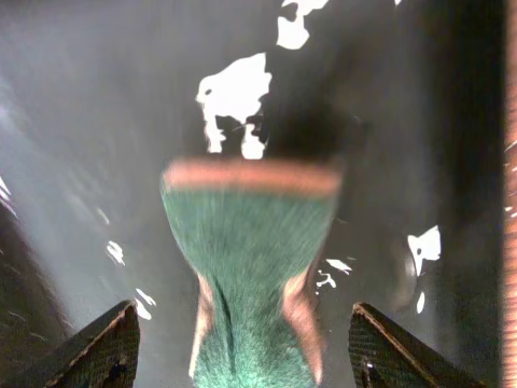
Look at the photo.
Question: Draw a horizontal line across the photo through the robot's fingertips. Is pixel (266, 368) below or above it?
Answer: below

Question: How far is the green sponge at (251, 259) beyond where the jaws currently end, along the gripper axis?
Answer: 2.0 centimeters

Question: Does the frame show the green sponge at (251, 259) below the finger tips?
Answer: no

